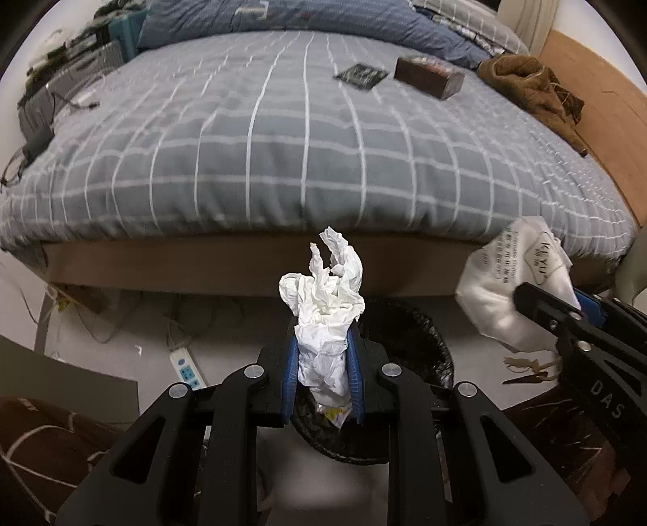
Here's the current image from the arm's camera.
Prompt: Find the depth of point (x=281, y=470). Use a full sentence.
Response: The camera sees point (x=281, y=470) at a depth of 44 cm.

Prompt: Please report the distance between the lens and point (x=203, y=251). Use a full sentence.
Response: The range from the camera to point (x=203, y=251) is 28 cm.

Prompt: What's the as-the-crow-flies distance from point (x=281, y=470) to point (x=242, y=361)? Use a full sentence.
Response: Between point (x=281, y=470) and point (x=242, y=361), the distance is 30 cm.

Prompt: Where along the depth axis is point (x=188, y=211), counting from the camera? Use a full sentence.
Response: In this image, the depth of point (x=188, y=211) is roughly 20 cm.

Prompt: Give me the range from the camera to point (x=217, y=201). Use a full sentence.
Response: From where the picture was taken, point (x=217, y=201) is about 20 cm away.

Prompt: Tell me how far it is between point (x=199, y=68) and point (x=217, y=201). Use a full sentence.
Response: Taking depth into account, point (x=199, y=68) and point (x=217, y=201) are 34 cm apart.

